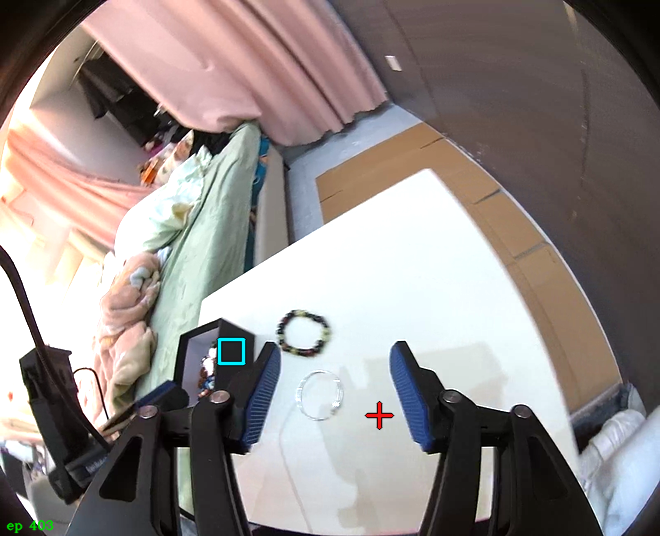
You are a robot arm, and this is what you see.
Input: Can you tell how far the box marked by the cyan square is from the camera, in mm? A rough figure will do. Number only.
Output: 264
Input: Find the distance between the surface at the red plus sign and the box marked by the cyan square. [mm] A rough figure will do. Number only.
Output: 175
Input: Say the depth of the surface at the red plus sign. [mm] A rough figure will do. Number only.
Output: 187
